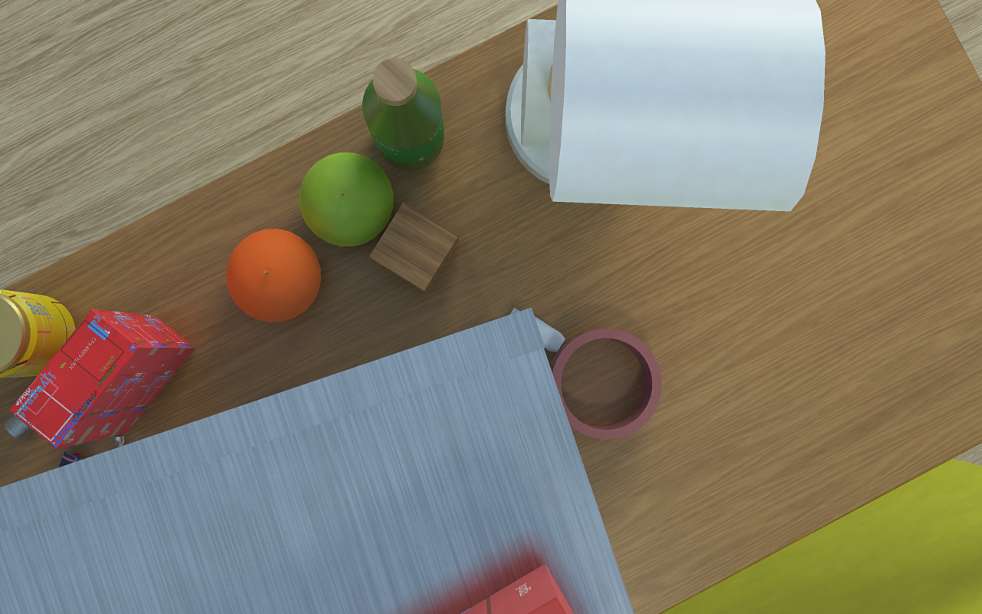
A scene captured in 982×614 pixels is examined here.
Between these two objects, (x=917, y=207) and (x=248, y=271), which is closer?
(x=248, y=271)

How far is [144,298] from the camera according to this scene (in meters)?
1.09

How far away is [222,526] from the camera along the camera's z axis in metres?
0.51

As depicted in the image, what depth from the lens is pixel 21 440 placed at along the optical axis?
1078 millimetres

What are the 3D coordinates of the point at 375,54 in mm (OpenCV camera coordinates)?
(-169, -368, 1851)

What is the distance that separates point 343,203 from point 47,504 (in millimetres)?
552

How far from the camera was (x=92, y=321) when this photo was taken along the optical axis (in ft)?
2.98

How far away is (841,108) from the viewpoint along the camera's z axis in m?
1.11

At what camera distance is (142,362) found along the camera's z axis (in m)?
0.95

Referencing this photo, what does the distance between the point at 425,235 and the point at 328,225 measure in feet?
0.26

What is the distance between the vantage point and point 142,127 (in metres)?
1.84

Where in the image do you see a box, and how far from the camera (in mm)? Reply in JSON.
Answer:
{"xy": [101, 377], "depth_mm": 906}

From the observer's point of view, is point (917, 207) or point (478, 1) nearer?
point (917, 207)

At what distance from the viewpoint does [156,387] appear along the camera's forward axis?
3.503 ft

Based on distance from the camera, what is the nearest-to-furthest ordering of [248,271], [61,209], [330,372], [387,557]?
1. [387,557]
2. [248,271]
3. [330,372]
4. [61,209]

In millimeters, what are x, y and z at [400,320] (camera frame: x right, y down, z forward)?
(-78, 12, 1097)

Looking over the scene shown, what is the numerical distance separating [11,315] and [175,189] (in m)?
0.89

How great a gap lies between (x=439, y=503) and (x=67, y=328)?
65.5cm
